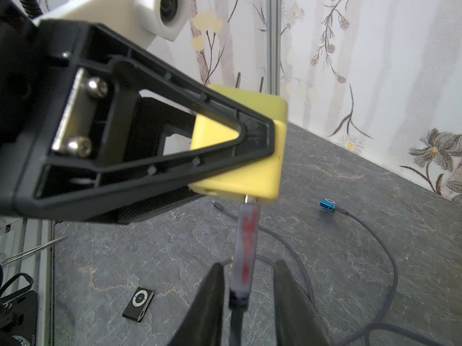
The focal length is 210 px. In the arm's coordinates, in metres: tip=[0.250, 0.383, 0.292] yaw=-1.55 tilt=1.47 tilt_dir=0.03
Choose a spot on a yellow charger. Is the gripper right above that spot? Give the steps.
Yellow charger: at (242, 173)
Going straight down, the gripper lands at: (246, 276)
Gap right in the image ≈ 0.002 m
Gap up in the image ≈ 0.015 m
Image right, in the arm's axes = (cos(yaw), sin(yaw)) = (cos(-1.55), sin(-1.55)) = (0.021, -1.000)
Image up, in the arm's axes = (-sin(yaw), cos(yaw)) = (1.000, 0.021)
Move = gap right * image right + gap up * image up = 0.002 * (0.021, -1.000) + 0.015 * (1.000, 0.021) = (0.015, -0.002) m
New position = tip + move = (0.250, 0.383) + (0.015, -0.002) = (0.265, 0.381) m
Length of the move = sqrt(0.015^2 + (-0.002)^2) = 0.015 m
Lined up (within 0.02 m)? 0.015 < 0.02, so yes
